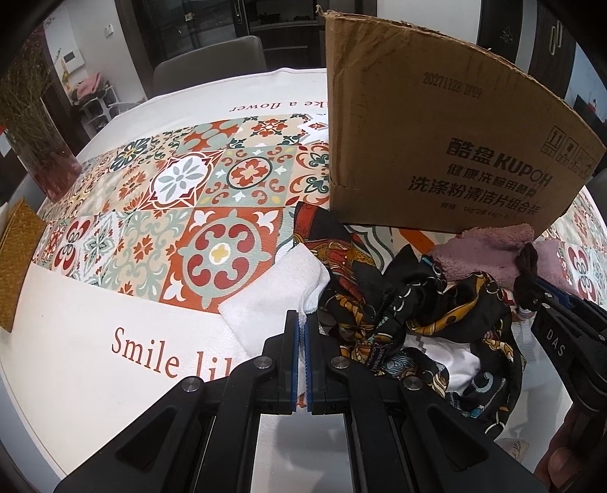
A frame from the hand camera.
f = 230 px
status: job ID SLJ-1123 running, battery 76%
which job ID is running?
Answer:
The running job ID is SLJ-1123.
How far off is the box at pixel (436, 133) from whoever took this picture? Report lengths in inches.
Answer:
3.8 inches
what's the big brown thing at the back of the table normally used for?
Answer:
It's a cardboard box, normally used for packing and shipping goods.
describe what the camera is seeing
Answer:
A black gripper is at a white cloth beside a pile of dark patterned and pink fabric, on a table with a tile-patterned cloth and a cardboard box.
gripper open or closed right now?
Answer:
Closed, or very nearly
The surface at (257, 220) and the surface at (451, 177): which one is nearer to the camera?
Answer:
the surface at (451, 177)
